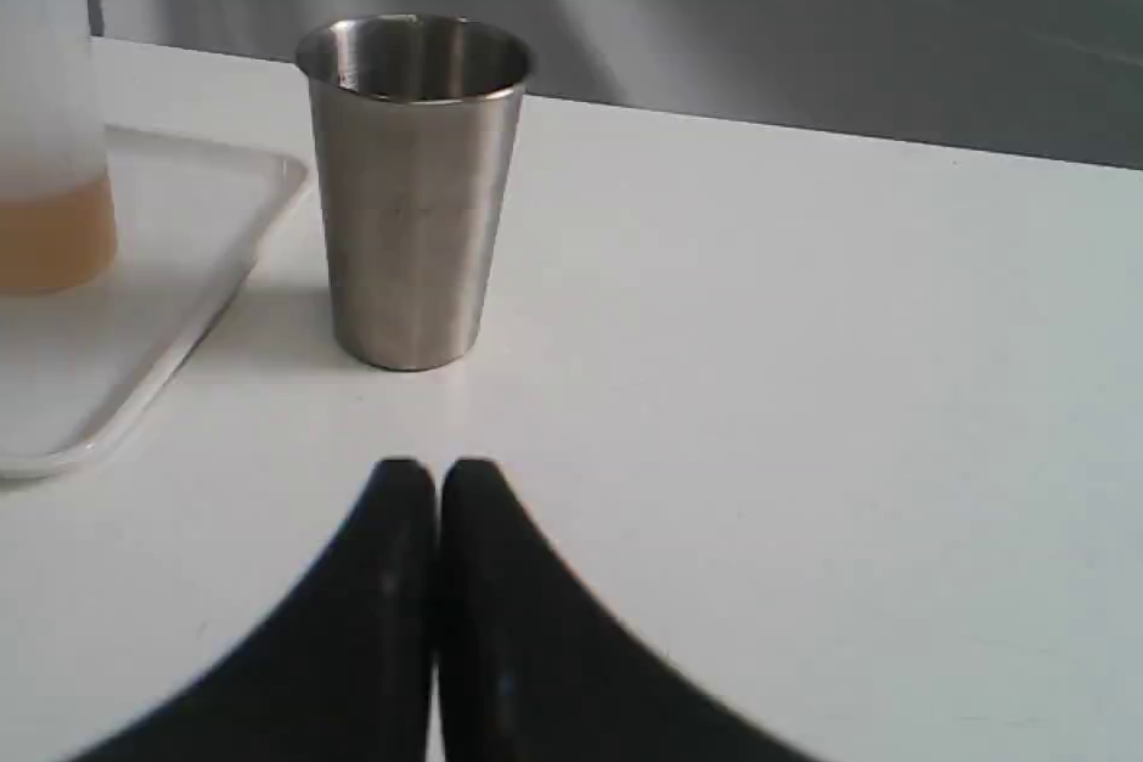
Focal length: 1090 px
**If the bottle at pixel (12,116) and the cup are sorted by x with reverse=False, which ends up last, the cup or the bottle at pixel (12,116)?
Options: the bottle | the cup**
the cup

**Which direction, right or left, would you tug the bottle at pixel (12,116) to get it farther from the middle of the image?
Options: right | left**
left

